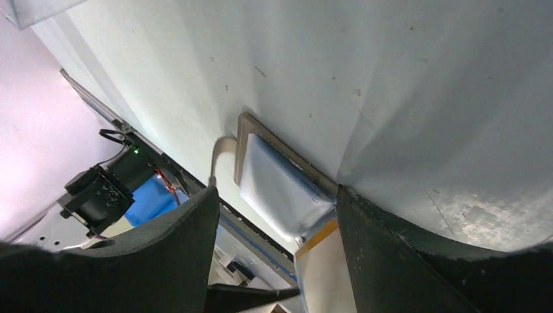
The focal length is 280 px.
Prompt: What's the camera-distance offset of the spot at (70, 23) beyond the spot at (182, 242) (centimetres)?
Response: Approx. 19.7 centimetres

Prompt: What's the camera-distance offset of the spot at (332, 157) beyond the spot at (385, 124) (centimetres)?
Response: Approx. 3.5 centimetres

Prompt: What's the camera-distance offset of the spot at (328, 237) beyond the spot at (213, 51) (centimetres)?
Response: Approx. 2.2 centimetres

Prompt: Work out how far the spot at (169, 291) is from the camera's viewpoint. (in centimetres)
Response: Approx. 8.1 centimetres

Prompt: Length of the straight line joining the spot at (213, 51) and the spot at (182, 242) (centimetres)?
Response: Approx. 9.8 centimetres

